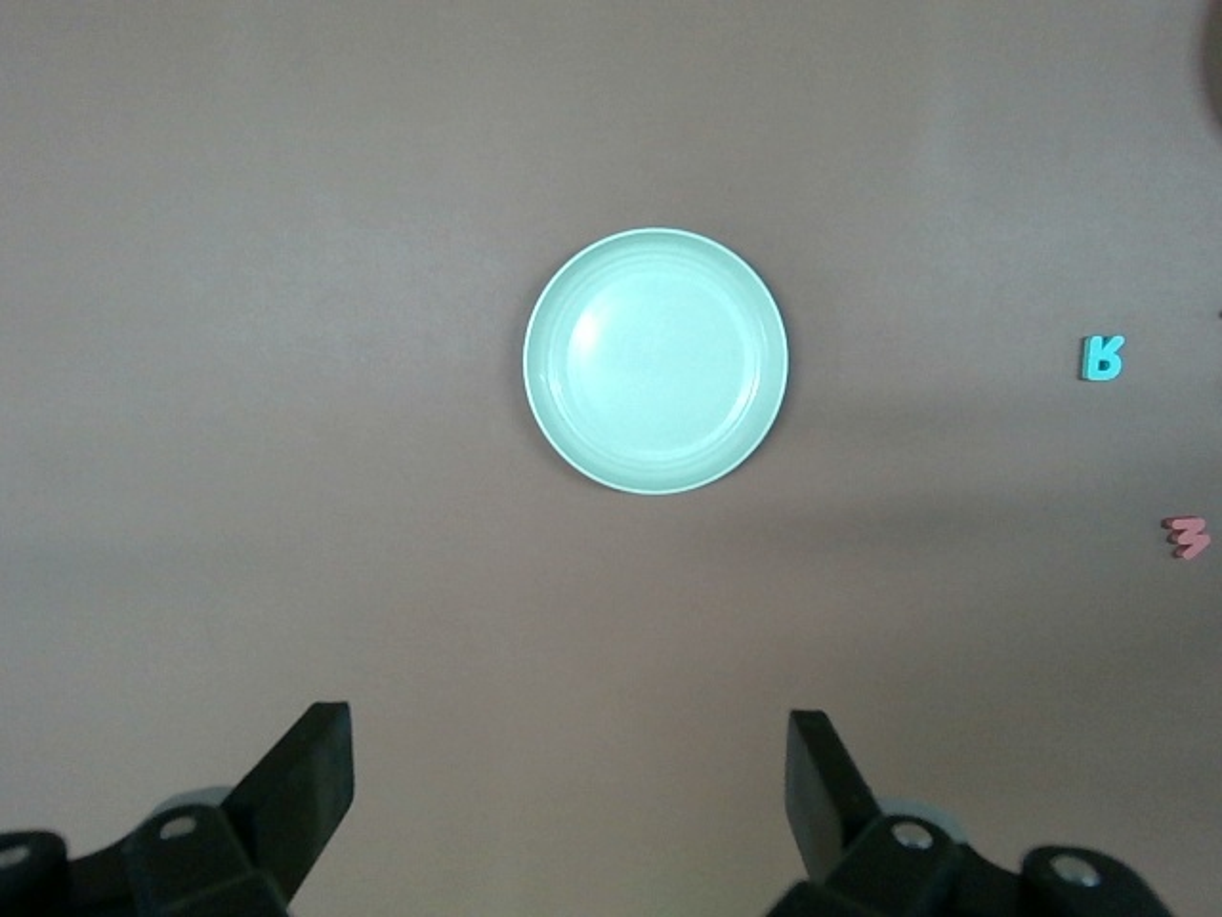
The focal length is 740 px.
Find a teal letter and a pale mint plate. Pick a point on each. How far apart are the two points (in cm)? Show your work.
Teal letter: at (1100, 352), depth ≈ 57.2 cm
Pale mint plate: at (655, 354), depth ≈ 57.9 cm
Offset in the image plane ≈ 34.7 cm
Depth offset = 57.9 - 57.2 = 0.7 cm
Total distance = sqrt(offset in the image plane^2 + depth offset^2) = sqrt(34.7^2 + 0.7^2) = 34.7 cm
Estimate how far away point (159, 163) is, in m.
0.568
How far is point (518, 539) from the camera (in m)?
0.610
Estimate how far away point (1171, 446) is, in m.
0.588
